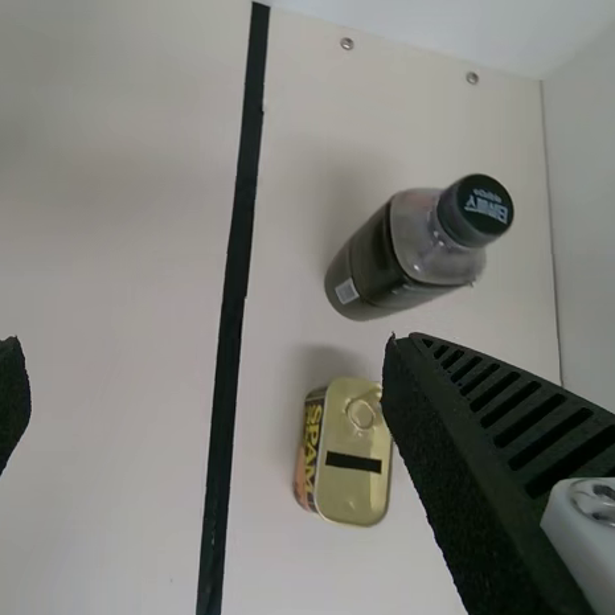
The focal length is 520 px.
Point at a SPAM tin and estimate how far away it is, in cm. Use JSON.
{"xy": [355, 490], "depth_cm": 35.6}
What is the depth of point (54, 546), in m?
0.345
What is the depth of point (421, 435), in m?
0.094
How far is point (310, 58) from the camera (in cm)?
49.1
